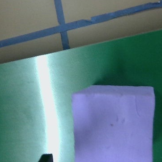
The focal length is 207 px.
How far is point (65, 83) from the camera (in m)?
0.214
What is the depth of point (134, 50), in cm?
19.7
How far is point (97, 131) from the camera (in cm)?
16.0
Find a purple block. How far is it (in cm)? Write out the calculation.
Location: (113, 130)
Edge pixels: (74, 130), (152, 133)
Size in the image = sqrt((152 - 74)^2 + (133 - 130)^2) = 78 px
Physical size ≈ 6.1 cm
Distance = focal length * physical size / size in the image = 207 * 6.1 / 78 = 16.2 cm
